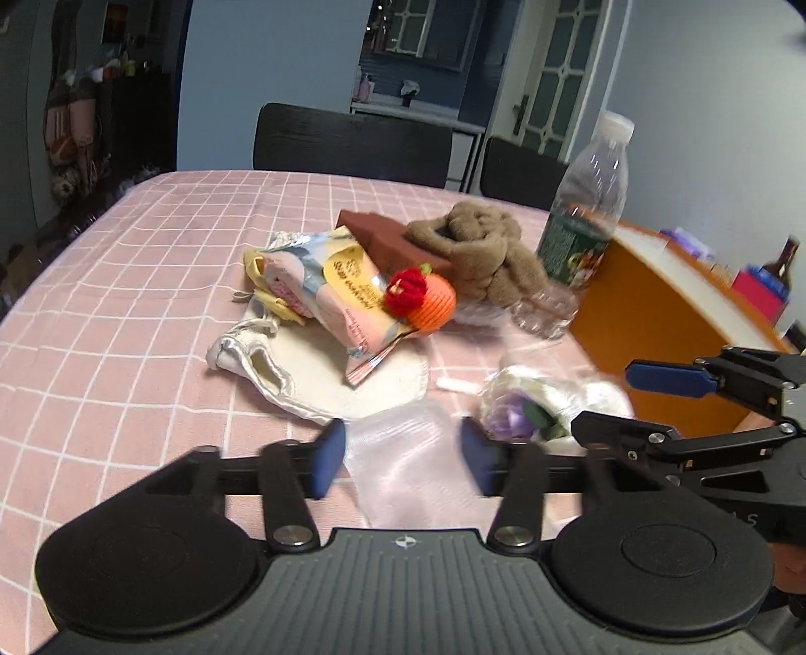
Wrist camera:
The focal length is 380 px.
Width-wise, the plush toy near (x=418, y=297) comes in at 5.4 centimetres.
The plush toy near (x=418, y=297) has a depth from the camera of 27.2 centimetres.
